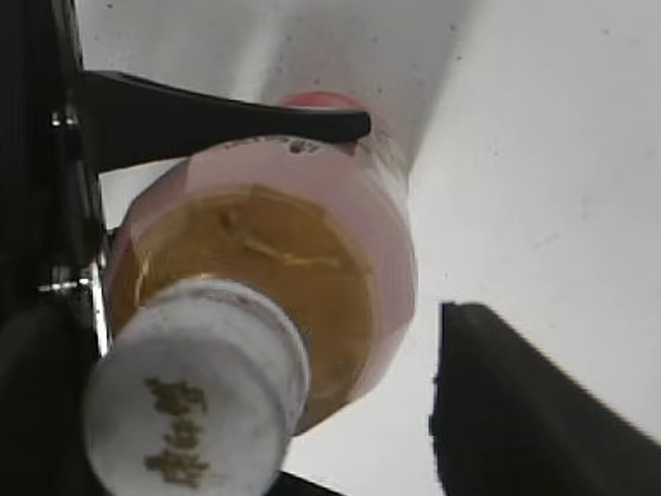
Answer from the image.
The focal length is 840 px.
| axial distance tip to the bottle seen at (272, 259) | 2.3 cm |
